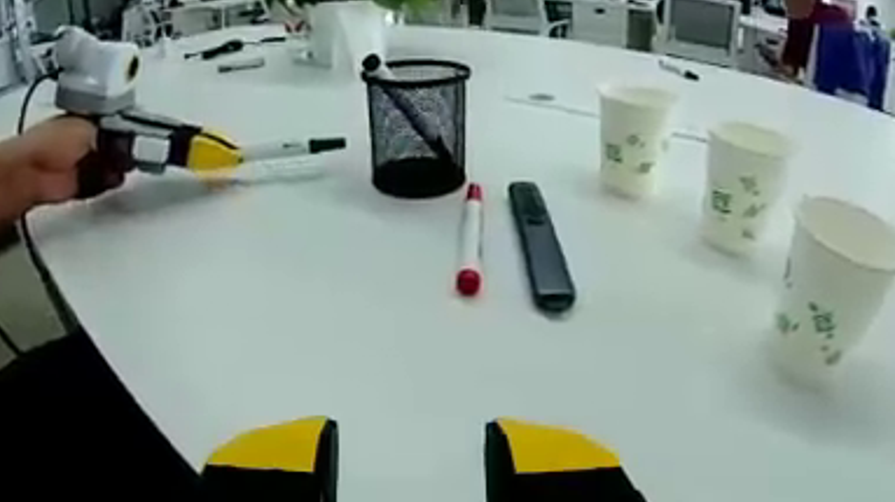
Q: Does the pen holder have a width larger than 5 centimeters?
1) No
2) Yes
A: 2
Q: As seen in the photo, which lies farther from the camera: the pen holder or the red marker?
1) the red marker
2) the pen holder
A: 2
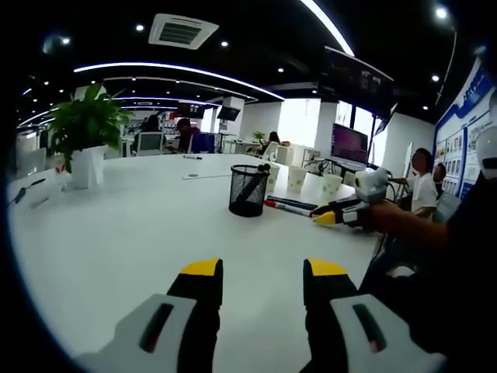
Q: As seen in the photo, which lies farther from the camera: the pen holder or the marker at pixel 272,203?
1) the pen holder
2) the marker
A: 2
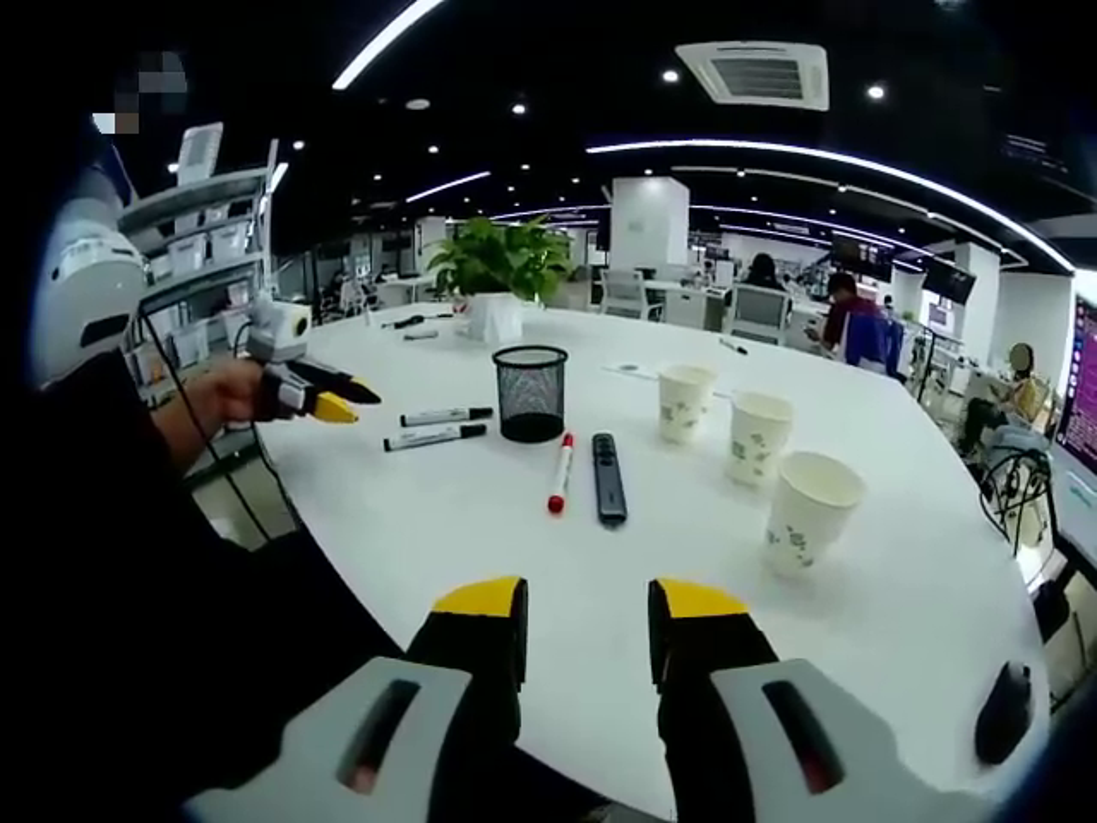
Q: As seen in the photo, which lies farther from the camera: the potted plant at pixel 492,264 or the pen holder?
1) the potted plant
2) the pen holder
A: 1
